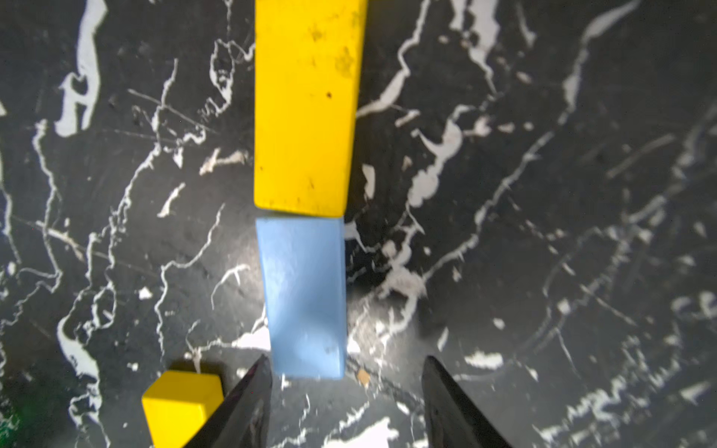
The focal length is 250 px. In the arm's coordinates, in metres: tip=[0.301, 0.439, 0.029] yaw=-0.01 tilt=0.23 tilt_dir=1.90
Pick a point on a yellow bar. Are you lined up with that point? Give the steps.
Yellow bar: pixel (310, 33)
Spot straight below the gripper: (349, 369)
Error right in the picture: about -0.012 m
Error up in the picture: about 0.103 m
Picture right, in the arm's axes = (cos(yaw), sin(yaw)) = (cos(-0.01), sin(-0.01)) = (1.000, -0.010)
Picture up, in the arm's axes = (-sin(yaw), cos(yaw)) = (0.010, 1.000)
Move = error right * picture right + error up * picture up = -0.012 * (1.000, -0.010) + 0.103 * (0.010, 1.000) = (-0.011, 0.103) m
Target = tip + move = (0.301, 0.439) + (-0.011, 0.103) = (0.290, 0.542) m
Distance to move = sqrt((-0.011)^2 + 0.103^2) = 0.104 m
Lined up (within 0.02 m)? 0.104 >= 0.02, so no
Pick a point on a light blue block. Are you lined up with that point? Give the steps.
Light blue block: pixel (300, 243)
Spot straight below the gripper: (349, 369)
Error right in the picture: about -0.017 m
Error up in the picture: about 0.046 m
Picture right, in the arm's axes = (cos(yaw), sin(yaw)) = (cos(-0.01), sin(-0.01)) = (1.000, -0.010)
Picture up, in the arm's axes = (-sin(yaw), cos(yaw)) = (0.010, 1.000)
Move = error right * picture right + error up * picture up = -0.017 * (1.000, -0.010) + 0.046 * (0.010, 1.000) = (-0.017, 0.046) m
Target = tip + move = (0.301, 0.439) + (-0.017, 0.046) = (0.284, 0.485) m
Distance to move = sqrt((-0.017)^2 + 0.046^2) = 0.049 m
Lined up (within 0.02 m)? 0.049 >= 0.02, so no
